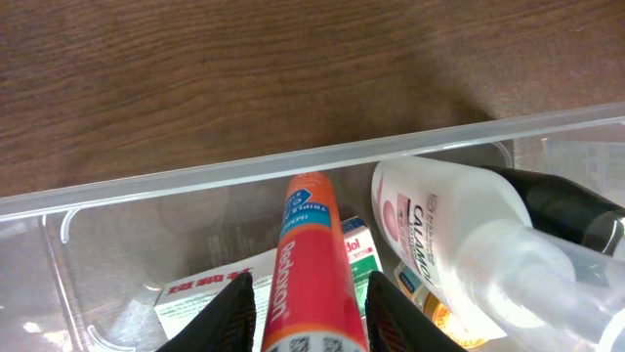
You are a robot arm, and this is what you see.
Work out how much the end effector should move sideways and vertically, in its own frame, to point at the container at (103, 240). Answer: 13 cm to the left, 5 cm down
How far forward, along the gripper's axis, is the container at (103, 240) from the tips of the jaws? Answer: 8 cm
